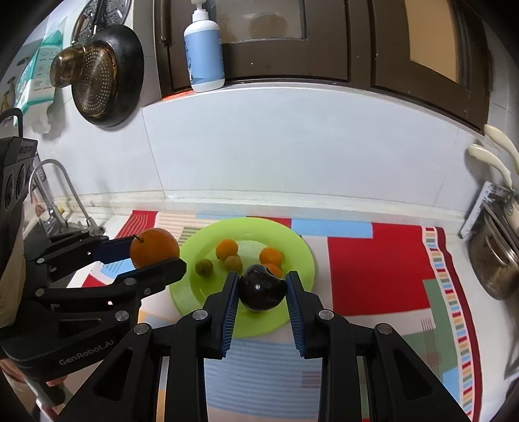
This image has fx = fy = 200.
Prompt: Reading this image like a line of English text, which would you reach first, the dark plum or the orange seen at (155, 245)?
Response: the orange

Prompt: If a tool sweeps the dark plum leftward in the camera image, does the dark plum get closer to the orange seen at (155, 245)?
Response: yes

